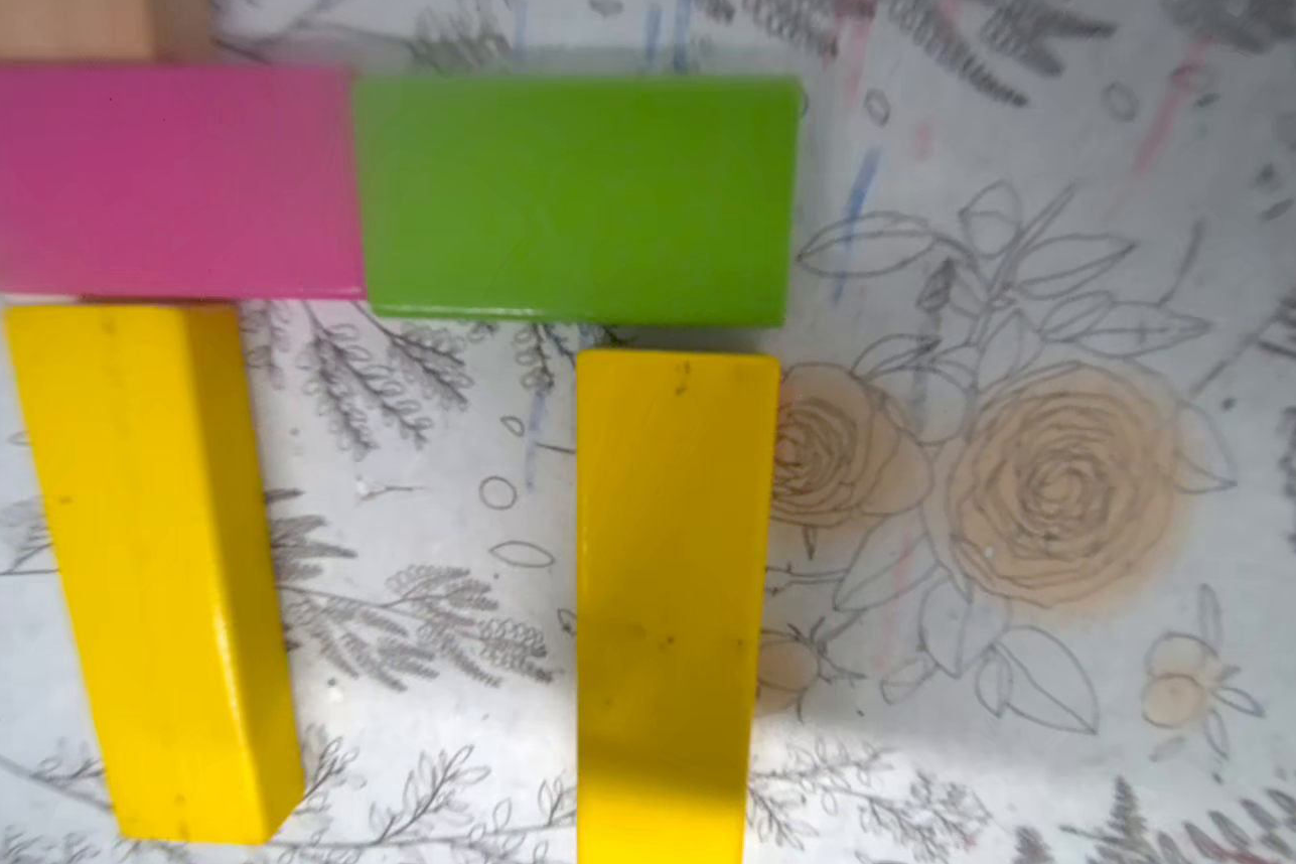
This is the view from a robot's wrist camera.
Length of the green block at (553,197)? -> Approx. 6.0 cm.
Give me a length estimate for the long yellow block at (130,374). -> Approx. 9.0 cm.
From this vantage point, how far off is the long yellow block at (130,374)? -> Approx. 10.5 cm.
